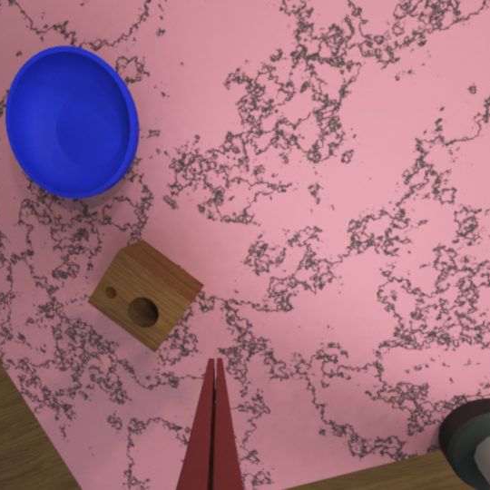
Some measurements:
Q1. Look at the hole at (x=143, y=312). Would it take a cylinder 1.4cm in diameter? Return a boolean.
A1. True

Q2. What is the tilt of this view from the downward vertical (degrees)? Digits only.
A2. 13

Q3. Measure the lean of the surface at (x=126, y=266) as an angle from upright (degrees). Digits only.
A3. 90

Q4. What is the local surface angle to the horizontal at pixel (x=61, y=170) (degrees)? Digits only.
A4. 34

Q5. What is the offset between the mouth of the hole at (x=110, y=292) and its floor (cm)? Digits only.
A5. 1.1

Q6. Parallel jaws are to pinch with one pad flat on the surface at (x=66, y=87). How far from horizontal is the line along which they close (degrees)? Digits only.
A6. 62

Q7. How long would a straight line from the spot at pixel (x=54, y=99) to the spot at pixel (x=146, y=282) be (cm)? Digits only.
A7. 20.2

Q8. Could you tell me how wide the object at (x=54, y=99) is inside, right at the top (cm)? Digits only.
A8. 12.0

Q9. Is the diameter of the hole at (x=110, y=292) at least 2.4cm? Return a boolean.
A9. False

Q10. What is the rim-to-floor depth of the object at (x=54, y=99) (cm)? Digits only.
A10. 3.0

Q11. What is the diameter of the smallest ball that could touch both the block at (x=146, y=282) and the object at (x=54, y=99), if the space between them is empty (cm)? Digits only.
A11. 5.5

